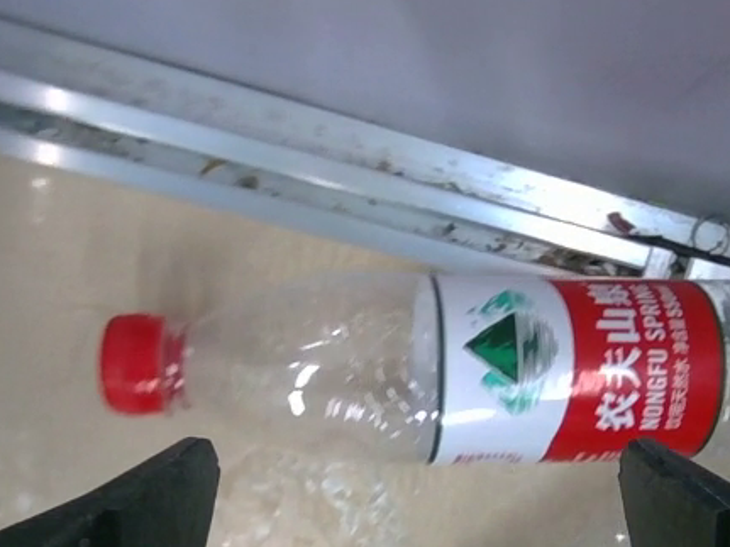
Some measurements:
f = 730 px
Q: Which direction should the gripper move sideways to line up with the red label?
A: right
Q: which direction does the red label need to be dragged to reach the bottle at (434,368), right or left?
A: left
